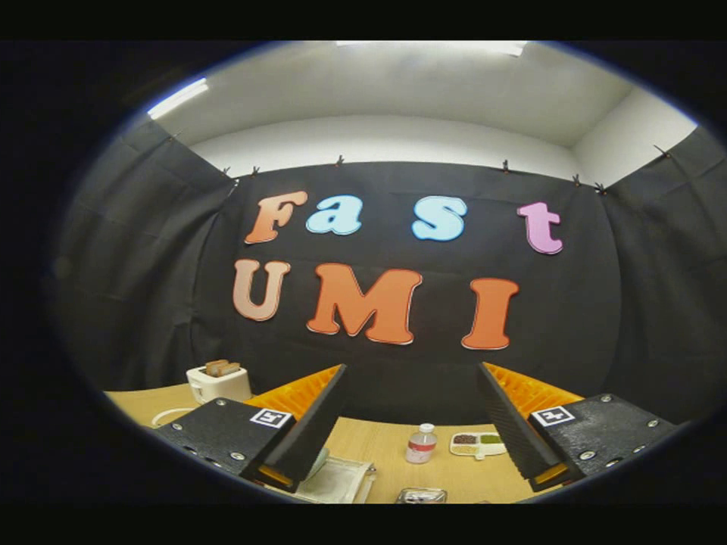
What's the depth of the little white divided dish at (477, 443) in this frame?
52.0 cm.
What's the depth of the table at (385, 446) in this frame?
56.2 cm.
What's the depth of the white toaster at (216, 384) in this frame?
54.8 cm.
What's the depth of the point at (341, 122) in this frame?
156.1 cm.
What's the depth of the point at (550, 432) in this frame?
4.8 cm.
What's the depth of the point at (307, 286) in this frame?
93.1 cm.
Please tell me the depth of the point at (415, 244) as seen from the camera.
86.7 cm.
Let me check the distance from the white toaster at (216, 384) to the table at (385, 446).
53.5 cm.
